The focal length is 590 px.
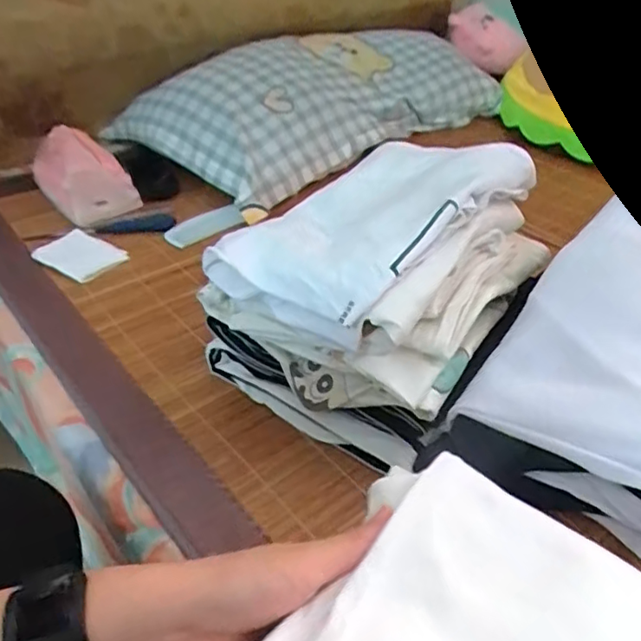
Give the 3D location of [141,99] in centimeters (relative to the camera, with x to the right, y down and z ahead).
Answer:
(-27.9, -34.5, 91.3)

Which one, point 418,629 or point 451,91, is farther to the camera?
point 451,91

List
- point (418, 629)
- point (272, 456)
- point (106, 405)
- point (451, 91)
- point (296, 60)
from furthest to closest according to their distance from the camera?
point (451, 91), point (296, 60), point (106, 405), point (272, 456), point (418, 629)

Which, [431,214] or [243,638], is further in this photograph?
[431,214]

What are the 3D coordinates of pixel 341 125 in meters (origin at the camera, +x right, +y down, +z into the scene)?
(0.032, -0.292, 0.878)

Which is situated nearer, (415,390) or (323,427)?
(415,390)

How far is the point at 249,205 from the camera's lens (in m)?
0.75

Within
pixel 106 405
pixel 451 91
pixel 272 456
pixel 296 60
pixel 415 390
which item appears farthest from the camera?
pixel 451 91

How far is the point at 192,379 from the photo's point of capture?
1.822 ft

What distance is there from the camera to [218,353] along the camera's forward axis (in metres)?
0.55

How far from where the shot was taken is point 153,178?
32.00 inches

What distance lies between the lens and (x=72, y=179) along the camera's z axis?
0.73 metres

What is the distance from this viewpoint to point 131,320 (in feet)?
2.00

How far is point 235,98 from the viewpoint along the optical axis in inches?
32.47

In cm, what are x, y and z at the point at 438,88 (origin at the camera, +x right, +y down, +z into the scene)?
(20.8, -40.8, 103.1)

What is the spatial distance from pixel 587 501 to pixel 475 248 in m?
0.21

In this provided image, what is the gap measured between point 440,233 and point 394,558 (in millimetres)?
244

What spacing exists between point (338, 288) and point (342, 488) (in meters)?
0.17

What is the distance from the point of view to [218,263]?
0.46 m

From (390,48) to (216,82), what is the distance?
38.7 cm

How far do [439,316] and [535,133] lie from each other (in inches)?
27.25

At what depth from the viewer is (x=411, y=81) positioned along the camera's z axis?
1015 mm

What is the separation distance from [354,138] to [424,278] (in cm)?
51.6
